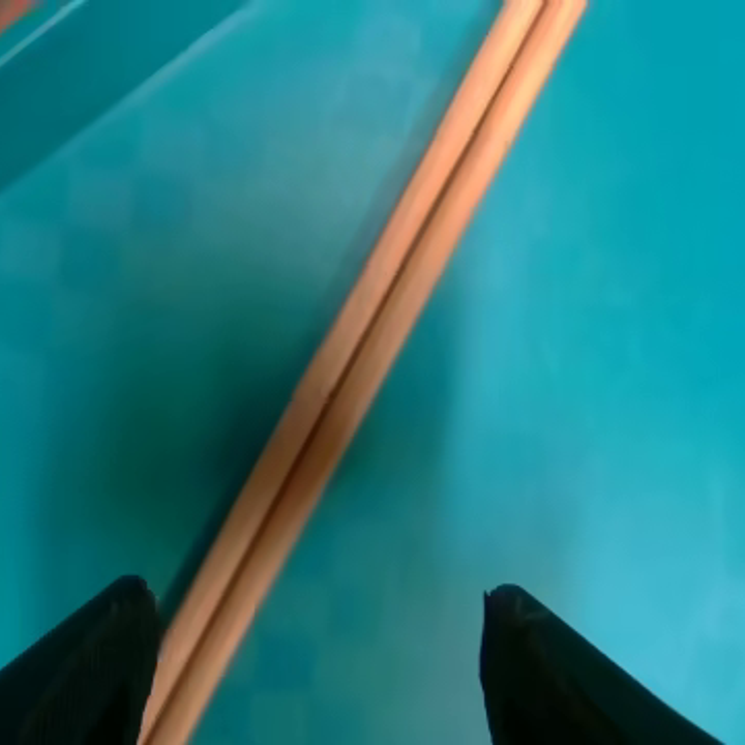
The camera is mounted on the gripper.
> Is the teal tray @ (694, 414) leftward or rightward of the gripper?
right
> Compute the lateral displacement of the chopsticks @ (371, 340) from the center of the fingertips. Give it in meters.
0.010 metres to the right
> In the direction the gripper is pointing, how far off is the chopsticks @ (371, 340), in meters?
0.053 metres
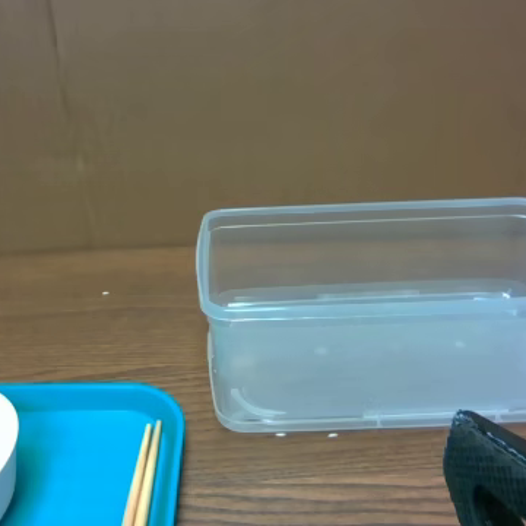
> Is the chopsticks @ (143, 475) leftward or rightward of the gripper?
left
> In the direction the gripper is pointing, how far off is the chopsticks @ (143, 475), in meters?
0.145 metres
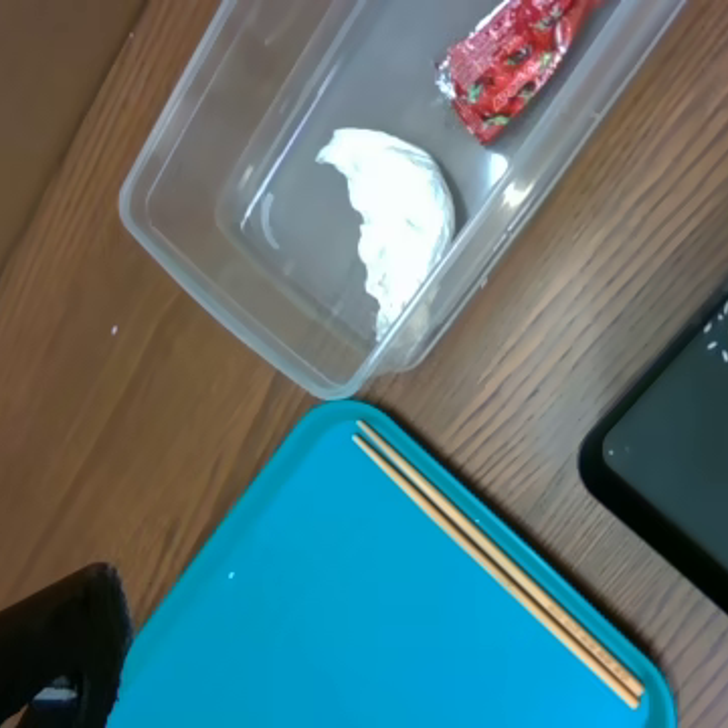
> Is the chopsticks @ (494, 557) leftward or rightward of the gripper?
right
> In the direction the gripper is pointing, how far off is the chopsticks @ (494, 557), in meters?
0.254 metres
